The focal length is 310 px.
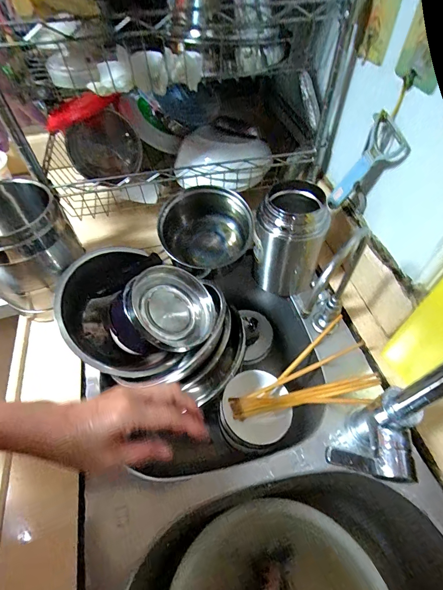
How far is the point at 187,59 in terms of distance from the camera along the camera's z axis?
0.41 m

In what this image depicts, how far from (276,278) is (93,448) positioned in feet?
1.28

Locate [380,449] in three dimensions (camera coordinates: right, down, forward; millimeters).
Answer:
(168, 164, 329)

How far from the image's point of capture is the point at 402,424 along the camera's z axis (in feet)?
1.07

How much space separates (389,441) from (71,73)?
2.026 feet

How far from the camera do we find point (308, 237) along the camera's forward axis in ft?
1.47

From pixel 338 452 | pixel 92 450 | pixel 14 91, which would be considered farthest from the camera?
pixel 14 91

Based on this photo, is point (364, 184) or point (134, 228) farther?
point (134, 228)

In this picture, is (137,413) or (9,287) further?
(9,287)

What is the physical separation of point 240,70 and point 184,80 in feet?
0.30

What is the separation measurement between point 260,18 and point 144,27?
0.655ft

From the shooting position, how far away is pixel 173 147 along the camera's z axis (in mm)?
651

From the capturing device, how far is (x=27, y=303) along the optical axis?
475 millimetres

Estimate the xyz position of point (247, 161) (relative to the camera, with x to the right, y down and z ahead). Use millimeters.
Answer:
(45, -228, 531)

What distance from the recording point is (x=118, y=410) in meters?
0.27

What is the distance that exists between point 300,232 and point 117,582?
1.581 feet

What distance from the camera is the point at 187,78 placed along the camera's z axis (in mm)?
435

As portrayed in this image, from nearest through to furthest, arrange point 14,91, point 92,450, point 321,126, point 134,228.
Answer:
point 92,450 → point 14,91 → point 321,126 → point 134,228

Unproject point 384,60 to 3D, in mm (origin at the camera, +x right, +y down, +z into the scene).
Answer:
(209, -300, 398)

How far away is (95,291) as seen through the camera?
480mm

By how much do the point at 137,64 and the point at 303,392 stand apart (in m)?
0.53

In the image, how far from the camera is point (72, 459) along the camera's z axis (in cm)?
25.8

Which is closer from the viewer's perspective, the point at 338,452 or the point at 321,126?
the point at 338,452
